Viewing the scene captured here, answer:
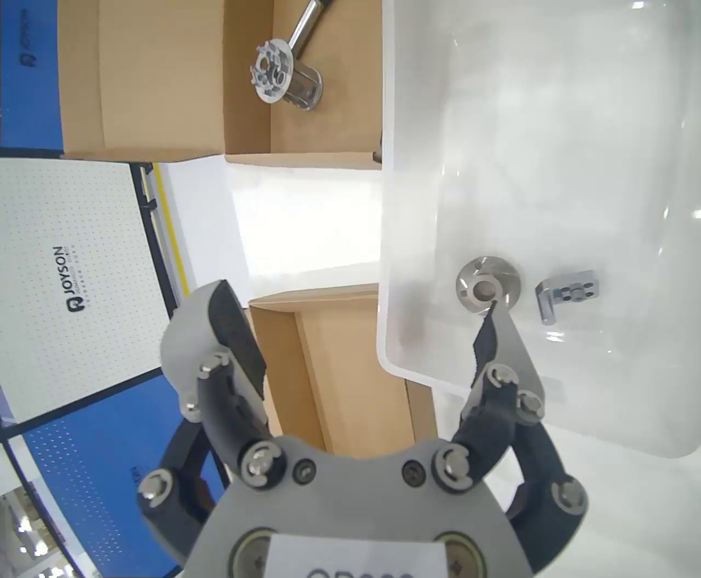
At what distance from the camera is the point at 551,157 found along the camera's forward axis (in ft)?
0.624

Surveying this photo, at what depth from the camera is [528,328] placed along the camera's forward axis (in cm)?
22.8

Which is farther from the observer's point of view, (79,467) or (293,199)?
(79,467)

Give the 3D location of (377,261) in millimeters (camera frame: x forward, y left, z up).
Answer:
(291, -38, 33)

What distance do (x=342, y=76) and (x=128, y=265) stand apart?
6.549ft

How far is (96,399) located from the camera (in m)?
1.394

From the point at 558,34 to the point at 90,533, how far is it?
2310 millimetres

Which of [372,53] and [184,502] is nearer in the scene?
[184,502]

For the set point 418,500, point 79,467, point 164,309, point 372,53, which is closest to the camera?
point 418,500

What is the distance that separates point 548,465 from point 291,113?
1.195ft

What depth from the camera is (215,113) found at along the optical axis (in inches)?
10.99

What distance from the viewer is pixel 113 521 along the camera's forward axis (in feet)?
4.231

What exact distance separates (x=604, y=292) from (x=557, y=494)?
0.207 meters

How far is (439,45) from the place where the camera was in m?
0.208

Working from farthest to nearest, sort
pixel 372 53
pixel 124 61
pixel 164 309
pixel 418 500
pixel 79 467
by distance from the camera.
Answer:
pixel 164 309 > pixel 79 467 > pixel 124 61 > pixel 372 53 > pixel 418 500

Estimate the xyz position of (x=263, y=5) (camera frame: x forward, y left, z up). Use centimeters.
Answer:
(27.2, 8.9, 32.3)

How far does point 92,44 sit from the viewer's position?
0.287 metres

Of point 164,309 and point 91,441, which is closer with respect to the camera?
point 91,441

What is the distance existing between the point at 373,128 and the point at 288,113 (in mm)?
115

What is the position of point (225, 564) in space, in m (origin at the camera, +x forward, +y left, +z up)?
(0.047, 0.023, -0.054)

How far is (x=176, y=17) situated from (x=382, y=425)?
1.768 feet

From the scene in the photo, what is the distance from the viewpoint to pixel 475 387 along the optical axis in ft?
0.278

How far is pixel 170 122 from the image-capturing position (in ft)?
0.968
